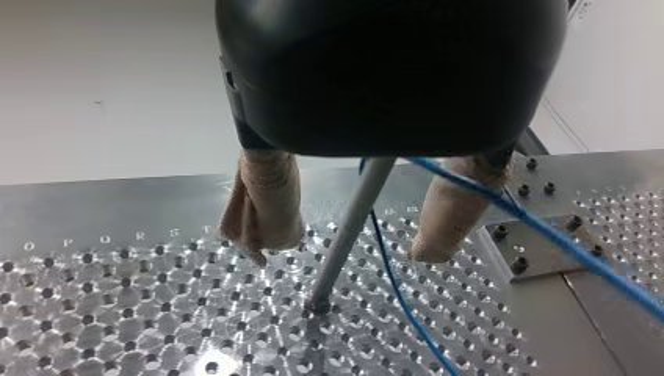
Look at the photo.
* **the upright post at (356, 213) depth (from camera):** 233 millimeters
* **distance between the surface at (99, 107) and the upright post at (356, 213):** 1274 millimeters
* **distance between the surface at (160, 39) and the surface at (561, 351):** 1549 millimeters
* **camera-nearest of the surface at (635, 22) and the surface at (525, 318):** The surface at (525, 318)
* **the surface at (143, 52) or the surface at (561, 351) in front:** The surface at (561, 351)
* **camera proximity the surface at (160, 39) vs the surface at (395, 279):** The surface at (395, 279)
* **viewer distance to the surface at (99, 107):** 1294 millimeters
